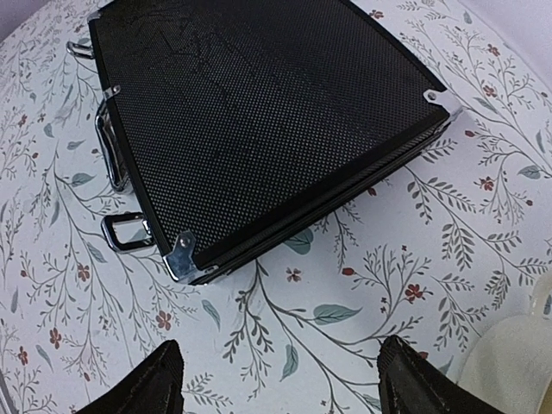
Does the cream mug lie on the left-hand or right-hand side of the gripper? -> Right
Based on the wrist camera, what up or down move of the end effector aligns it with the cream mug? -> Down by 8.2 centimetres
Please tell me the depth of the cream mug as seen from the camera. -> 14.2 centimetres
